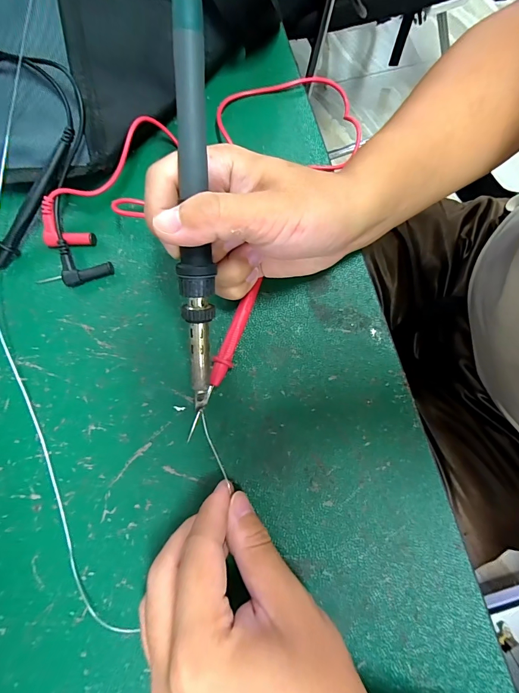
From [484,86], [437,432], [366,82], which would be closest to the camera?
[484,86]

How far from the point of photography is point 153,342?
25.1 cm

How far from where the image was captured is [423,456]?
22.6cm

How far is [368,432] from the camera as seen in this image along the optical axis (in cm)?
23.0

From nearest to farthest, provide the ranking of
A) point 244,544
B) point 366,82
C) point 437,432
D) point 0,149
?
point 244,544 → point 0,149 → point 437,432 → point 366,82

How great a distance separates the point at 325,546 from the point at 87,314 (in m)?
0.224

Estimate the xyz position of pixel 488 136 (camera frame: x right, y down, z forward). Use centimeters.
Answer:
(16.4, -15.1, 23.3)

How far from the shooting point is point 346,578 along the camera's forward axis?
0.712ft

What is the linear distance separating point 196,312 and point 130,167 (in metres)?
0.159

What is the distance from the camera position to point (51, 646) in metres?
0.220

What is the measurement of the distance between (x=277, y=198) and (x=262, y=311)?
0.297ft

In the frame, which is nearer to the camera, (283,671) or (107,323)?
(283,671)

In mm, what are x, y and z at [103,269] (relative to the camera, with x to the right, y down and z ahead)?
(-112, -57, 256)

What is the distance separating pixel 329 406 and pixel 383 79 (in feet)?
4.623

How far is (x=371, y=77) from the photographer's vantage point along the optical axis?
116.5cm

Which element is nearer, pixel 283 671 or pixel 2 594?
pixel 283 671

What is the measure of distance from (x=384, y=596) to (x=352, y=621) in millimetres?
24

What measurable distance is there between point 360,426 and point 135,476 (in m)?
0.151

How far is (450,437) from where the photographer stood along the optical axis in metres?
0.398

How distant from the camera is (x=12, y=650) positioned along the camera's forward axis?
22.3 centimetres

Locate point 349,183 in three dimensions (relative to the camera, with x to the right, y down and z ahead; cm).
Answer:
(5.3, -9.5, 19.6)

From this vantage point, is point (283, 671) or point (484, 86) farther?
point (484, 86)

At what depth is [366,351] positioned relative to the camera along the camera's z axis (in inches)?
9.44
